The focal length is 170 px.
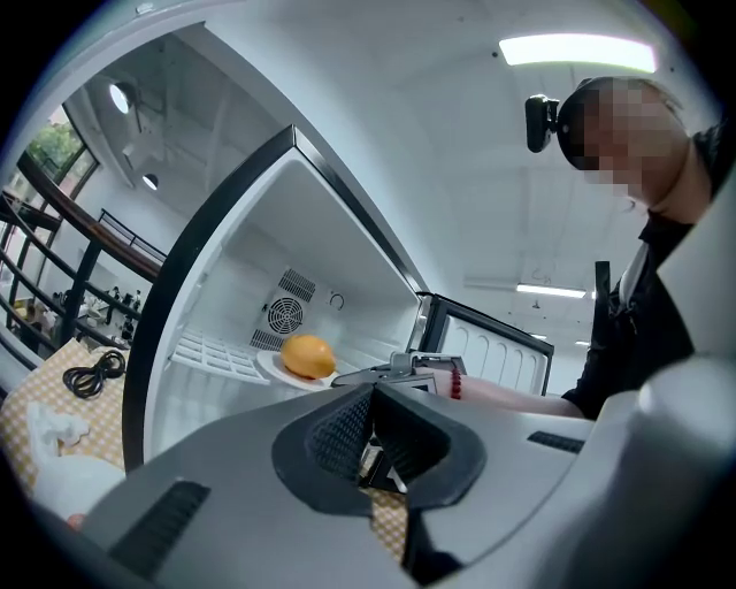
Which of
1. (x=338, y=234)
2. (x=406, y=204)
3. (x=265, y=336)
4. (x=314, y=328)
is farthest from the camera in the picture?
(x=406, y=204)

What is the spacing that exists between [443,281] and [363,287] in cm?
269.8

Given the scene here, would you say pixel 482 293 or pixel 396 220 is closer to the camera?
pixel 396 220

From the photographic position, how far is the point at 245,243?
28.9 centimetres

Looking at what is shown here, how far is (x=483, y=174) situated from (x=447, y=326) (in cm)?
254.5

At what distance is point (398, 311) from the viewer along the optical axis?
0.42 m

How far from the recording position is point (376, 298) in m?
0.45

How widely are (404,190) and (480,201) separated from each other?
1.35 meters

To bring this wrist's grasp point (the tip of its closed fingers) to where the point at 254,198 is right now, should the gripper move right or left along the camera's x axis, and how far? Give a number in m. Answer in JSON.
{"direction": "left", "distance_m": 0.111}

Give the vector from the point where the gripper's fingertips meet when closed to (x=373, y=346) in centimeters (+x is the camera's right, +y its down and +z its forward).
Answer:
(0.4, 7.3, 30.6)

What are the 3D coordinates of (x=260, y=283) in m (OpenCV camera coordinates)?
(-0.220, -0.024, 0.321)

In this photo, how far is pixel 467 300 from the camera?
4278 mm

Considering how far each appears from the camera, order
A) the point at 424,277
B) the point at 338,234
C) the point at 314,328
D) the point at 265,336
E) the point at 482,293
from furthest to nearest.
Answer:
1. the point at 482,293
2. the point at 424,277
3. the point at 314,328
4. the point at 265,336
5. the point at 338,234

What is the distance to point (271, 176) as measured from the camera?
13.4cm

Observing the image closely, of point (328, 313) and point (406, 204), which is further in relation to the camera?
point (406, 204)

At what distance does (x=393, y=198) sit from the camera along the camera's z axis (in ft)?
5.12

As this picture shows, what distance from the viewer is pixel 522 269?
107.18 inches

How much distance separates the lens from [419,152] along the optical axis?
5.863 ft

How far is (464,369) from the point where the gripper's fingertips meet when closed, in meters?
0.17

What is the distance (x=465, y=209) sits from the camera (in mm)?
2353

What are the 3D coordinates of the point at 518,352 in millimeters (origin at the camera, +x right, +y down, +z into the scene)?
(382, 146, 350)

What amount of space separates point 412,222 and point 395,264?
178.9 centimetres

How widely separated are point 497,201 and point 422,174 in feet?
3.86

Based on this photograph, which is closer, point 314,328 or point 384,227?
point 314,328

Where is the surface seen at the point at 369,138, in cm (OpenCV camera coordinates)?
(1.4, -139.9, 123.5)

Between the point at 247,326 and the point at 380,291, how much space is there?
296 mm

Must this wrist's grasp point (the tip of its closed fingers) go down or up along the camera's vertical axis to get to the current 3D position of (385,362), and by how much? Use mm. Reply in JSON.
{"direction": "down", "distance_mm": 101}
